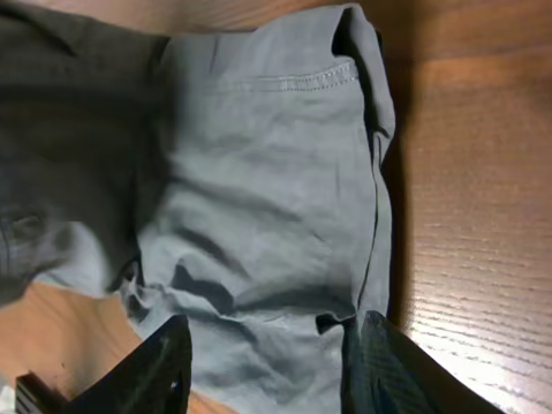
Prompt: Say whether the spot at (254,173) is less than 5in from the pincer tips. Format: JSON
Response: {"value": false}

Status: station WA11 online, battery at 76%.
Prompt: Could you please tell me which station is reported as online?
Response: Station WA11

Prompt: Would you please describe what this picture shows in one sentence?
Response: A crumpled piece of cloth with a stitched hem lies on a brown wooden surface, with two dark gripper fingers at the bottom edge of the view.

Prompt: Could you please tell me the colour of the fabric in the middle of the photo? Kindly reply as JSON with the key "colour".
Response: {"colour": "grey"}

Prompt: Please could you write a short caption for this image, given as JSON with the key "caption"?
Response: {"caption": "Gripper above a rumpled garment on a wooden surface"}

